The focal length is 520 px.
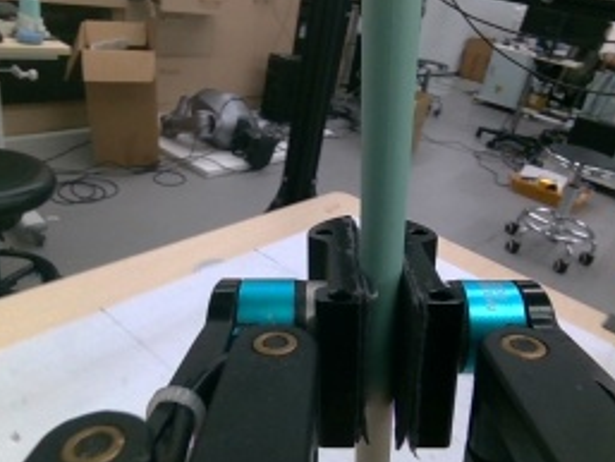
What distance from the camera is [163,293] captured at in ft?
1.73

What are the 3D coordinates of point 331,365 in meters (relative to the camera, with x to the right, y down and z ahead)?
(0.004, 0.020, 0.078)

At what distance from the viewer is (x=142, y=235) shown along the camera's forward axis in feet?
6.18

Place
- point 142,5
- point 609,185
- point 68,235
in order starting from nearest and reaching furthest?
point 68,235 < point 142,5 < point 609,185

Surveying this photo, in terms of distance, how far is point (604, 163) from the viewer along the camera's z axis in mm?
2032

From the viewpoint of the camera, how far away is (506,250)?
225.8 cm

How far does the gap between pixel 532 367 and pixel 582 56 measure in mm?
4146

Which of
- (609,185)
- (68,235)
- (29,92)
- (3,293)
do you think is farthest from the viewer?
(609,185)

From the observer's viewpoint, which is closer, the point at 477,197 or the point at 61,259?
the point at 61,259

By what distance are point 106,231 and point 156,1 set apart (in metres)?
1.29

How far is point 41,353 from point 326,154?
2640 millimetres

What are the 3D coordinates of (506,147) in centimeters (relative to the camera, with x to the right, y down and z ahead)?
(142.9, -60.2, 371.5)

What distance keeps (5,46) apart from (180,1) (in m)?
1.39

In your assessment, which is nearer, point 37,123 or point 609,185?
point 37,123

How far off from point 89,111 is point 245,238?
1.84 m

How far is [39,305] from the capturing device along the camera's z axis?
0.49 m

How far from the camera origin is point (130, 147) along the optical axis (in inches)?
92.31

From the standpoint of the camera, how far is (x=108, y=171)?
7.662 feet

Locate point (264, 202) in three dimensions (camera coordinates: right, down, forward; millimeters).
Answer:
(-189, -126, 2299)

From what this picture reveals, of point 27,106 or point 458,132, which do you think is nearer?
point 27,106

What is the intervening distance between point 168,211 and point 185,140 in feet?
2.27

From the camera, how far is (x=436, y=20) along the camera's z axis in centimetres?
482.0

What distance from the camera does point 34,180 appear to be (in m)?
1.16
